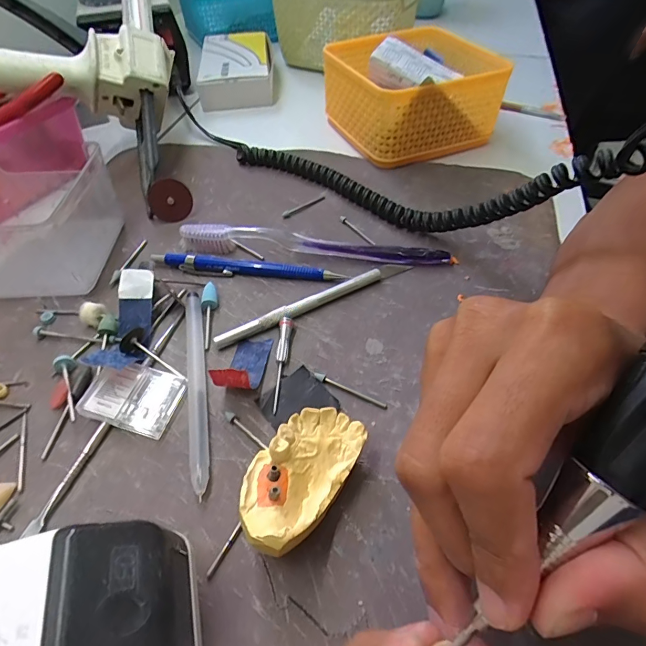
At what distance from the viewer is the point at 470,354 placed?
120 millimetres

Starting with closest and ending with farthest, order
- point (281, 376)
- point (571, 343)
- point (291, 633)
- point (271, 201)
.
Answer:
point (571, 343), point (291, 633), point (281, 376), point (271, 201)

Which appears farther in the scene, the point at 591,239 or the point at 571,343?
the point at 591,239

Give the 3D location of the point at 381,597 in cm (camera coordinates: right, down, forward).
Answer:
(2.3, 10.9, 16.2)

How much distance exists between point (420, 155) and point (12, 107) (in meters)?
0.325

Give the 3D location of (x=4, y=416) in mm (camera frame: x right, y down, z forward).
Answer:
(-169, 50, 217)

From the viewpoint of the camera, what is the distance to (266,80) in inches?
17.14

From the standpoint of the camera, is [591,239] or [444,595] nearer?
[444,595]

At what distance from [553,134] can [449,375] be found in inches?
15.41

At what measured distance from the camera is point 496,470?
9.1cm

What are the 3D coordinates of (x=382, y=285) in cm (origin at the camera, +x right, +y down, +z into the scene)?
(3.9, -2.5, 27.3)

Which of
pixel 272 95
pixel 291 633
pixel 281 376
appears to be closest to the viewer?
pixel 291 633

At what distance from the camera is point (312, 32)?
0.477 meters

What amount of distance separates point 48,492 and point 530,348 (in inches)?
8.50

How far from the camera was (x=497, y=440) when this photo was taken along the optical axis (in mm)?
93

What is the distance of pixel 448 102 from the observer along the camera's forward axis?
1.098 feet

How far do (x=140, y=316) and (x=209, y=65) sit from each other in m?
0.351

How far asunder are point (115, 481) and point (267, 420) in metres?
0.077

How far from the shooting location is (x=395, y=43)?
0.369 metres

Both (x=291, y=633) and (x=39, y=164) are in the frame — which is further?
(x=39, y=164)

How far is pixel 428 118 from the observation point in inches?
13.29

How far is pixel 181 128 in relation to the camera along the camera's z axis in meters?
0.433

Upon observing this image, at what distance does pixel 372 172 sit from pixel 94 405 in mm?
280
